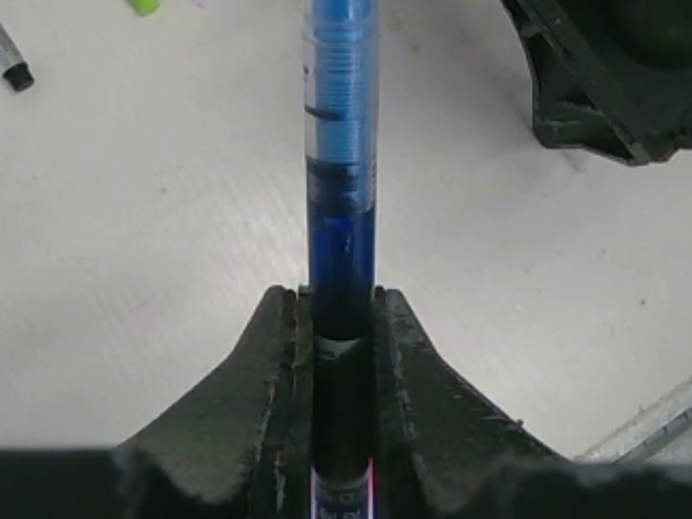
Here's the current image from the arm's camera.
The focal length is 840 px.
The estimated depth of the spot at <141, 252> from the camera is 33 centimetres.
The distance between the camera and the spot at <309, 213> comes out to 12 centimetres.
The direct distance between the spot at <309, 213> and the spot at <341, 471> works out to 4 centimetres.
The spot at <290, 490> and the spot at <299, 249> are 26 centimetres apart.
By my estimate, the spot at <648, 256> is 37 centimetres from the camera.
From where the picture was taken, the spot at <341, 471> is about 13 centimetres away.
In this image, the depth of the spot at <290, 490> is roughly 9 centimetres.
In this image, the depth of the spot at <299, 249> is roughly 34 centimetres.
